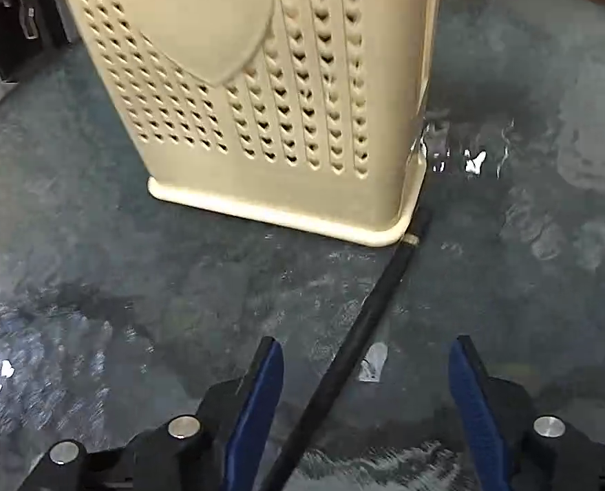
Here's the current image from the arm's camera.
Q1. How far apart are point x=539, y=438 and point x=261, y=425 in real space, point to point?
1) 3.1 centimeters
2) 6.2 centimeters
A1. 2

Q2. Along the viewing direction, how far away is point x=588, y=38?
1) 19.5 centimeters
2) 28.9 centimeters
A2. 2

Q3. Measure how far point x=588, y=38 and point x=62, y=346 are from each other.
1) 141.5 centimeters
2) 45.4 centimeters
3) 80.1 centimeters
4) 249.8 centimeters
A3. 2

